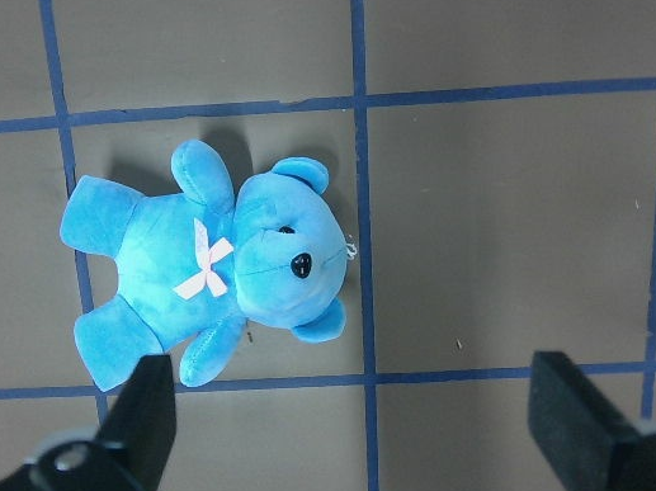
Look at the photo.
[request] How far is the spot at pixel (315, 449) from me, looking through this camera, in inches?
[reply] Roughly 20.0 in.
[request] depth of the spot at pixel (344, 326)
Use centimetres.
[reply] Looks like 48.8 cm.
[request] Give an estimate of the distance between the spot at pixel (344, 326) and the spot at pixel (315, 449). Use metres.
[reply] Roughly 0.111 m in a straight line.
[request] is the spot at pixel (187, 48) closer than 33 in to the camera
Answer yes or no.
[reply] yes
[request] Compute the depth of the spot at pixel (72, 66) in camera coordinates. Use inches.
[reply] Roughly 17.5 in.
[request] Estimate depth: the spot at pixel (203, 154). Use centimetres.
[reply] It's about 41.1 cm away.
